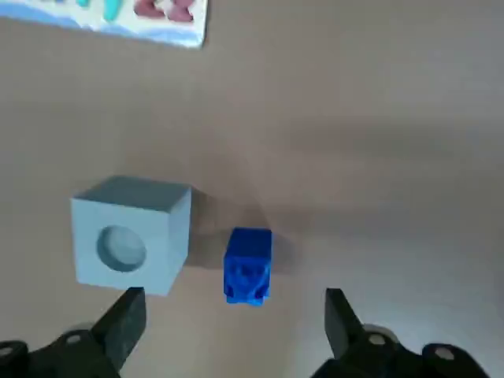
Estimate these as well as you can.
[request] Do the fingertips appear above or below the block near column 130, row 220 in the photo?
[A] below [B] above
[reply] [A] below
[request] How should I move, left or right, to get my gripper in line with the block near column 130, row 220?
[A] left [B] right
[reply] [A] left
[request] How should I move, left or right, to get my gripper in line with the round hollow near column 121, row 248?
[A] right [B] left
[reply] [B] left
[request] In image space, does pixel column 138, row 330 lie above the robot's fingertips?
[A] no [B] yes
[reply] [A] no
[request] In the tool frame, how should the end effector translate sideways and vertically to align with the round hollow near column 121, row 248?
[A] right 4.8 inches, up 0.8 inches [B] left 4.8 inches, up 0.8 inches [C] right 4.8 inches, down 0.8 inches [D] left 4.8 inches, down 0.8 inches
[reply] [D] left 4.8 inches, down 0.8 inches
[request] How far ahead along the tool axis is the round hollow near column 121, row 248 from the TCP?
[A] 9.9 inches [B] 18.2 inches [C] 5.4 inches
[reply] [C] 5.4 inches
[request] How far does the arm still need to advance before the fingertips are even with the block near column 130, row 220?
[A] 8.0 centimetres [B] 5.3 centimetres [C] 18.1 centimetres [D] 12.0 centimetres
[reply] [D] 12.0 centimetres
